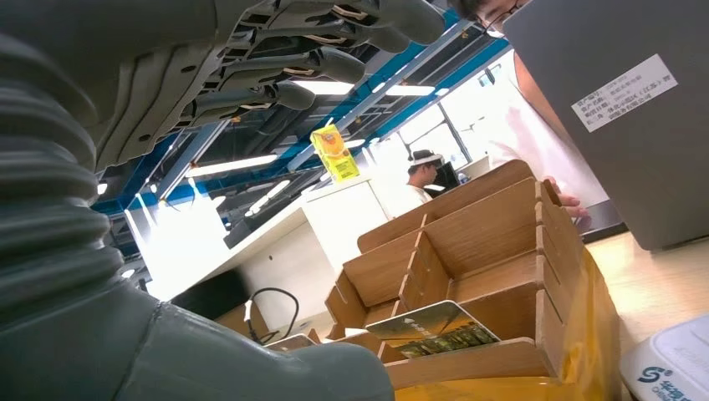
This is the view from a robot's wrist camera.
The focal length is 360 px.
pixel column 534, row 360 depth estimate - 15.0 cm
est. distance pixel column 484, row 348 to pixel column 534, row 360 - 2.1 cm
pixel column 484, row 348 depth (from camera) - 16.2 cm
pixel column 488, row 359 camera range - 16.3 cm
